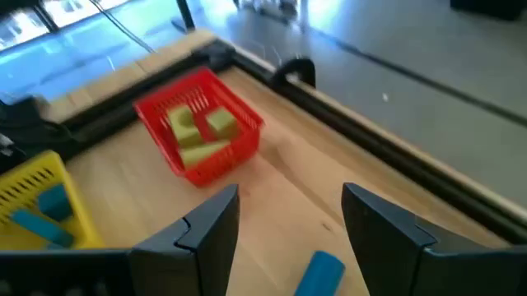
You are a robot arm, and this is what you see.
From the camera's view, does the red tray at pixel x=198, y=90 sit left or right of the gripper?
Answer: left
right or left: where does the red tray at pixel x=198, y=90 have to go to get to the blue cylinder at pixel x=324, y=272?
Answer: right
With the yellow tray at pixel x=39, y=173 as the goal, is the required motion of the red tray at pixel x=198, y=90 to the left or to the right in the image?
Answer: left
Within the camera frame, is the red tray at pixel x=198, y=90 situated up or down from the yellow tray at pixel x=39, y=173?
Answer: up
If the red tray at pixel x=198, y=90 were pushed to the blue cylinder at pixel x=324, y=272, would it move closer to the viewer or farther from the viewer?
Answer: closer
